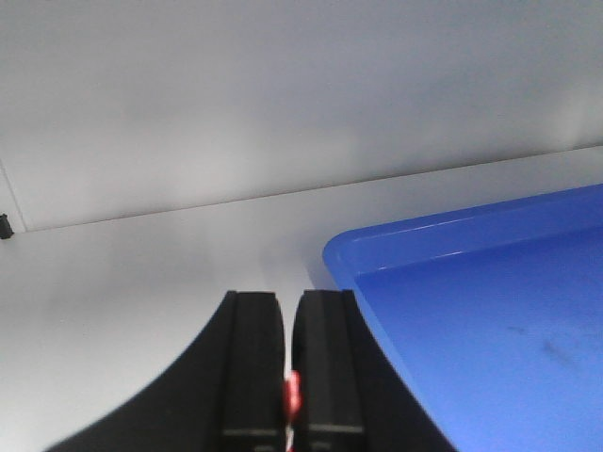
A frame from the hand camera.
| pixel (458, 217) vs pixel (270, 112) nearer | Pixel (458, 217). |
| camera proximity pixel (546, 428) vs pixel (98, 15) | Pixel (546, 428). |
| depth of pixel (351, 72) | 47 cm. |
